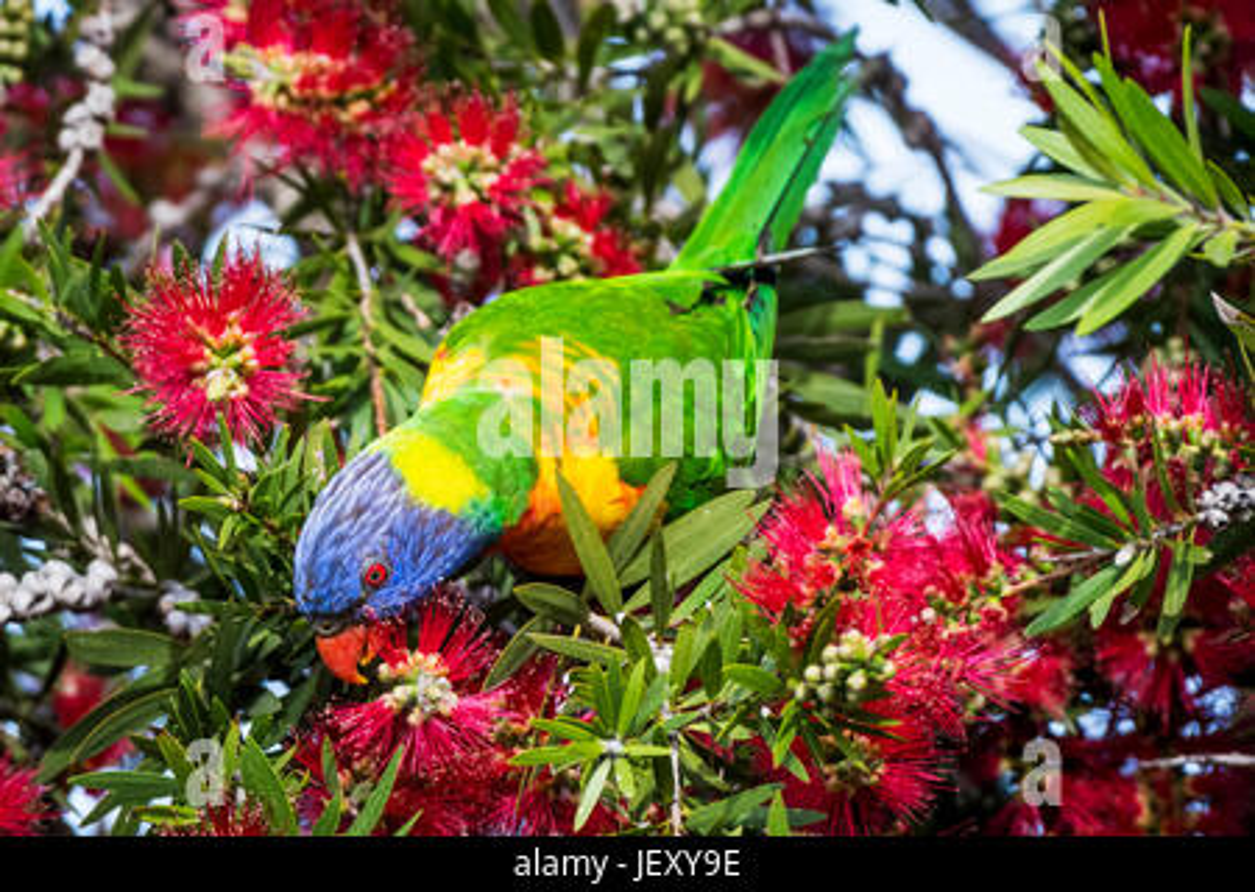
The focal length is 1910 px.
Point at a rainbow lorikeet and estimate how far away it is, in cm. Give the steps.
Pixel: (561, 433)
Edge pixels: (316, 628), (852, 87)
Span in pixels = √((852 − 316)² + (628 − 87)²) = 762 px
Actual span ≈ 25.0 cm
Depth = focal length × actual span ÷ span in pixels = 1910 × 25.0 ÷ 762 = 62.7 cm
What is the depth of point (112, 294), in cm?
60.7
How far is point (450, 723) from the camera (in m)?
0.545
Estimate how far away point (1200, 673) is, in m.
0.607
